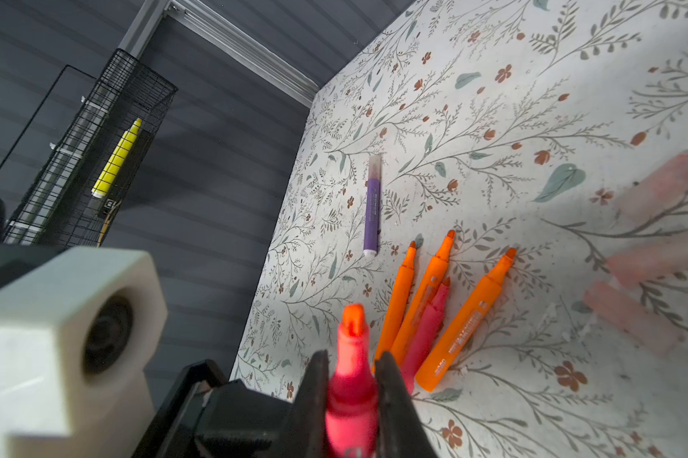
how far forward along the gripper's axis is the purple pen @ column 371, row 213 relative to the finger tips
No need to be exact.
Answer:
0.24 m
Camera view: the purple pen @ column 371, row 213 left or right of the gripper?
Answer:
right
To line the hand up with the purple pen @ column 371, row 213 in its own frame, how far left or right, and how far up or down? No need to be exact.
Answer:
right: 0.02 m, then down: 0.07 m
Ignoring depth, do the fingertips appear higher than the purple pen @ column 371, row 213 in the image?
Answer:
no
